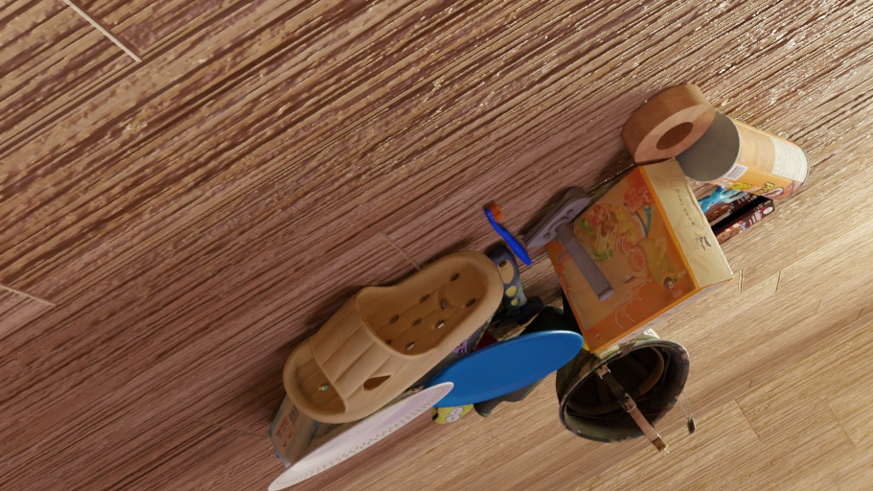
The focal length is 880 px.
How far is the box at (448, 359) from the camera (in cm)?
107.2
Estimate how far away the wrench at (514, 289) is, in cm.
110.3
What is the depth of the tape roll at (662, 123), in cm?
89.8
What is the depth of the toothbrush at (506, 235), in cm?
96.8
